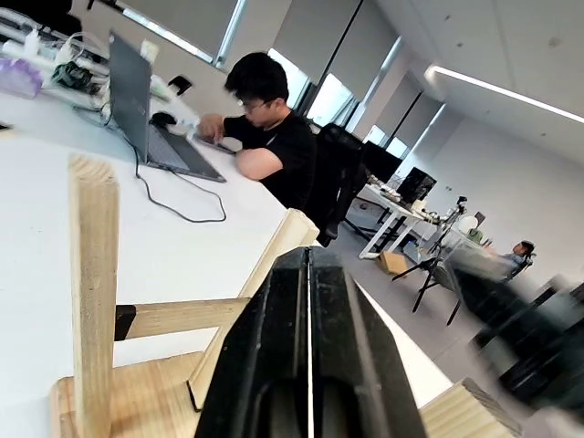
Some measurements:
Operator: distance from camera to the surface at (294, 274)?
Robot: About 72 mm from the camera.
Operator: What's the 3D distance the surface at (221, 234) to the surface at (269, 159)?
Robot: Just about 520 mm.
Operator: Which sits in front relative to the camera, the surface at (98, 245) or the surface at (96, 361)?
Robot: The surface at (98, 245) is closer to the camera.
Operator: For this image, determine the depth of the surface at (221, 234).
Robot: Depth: 613 mm.
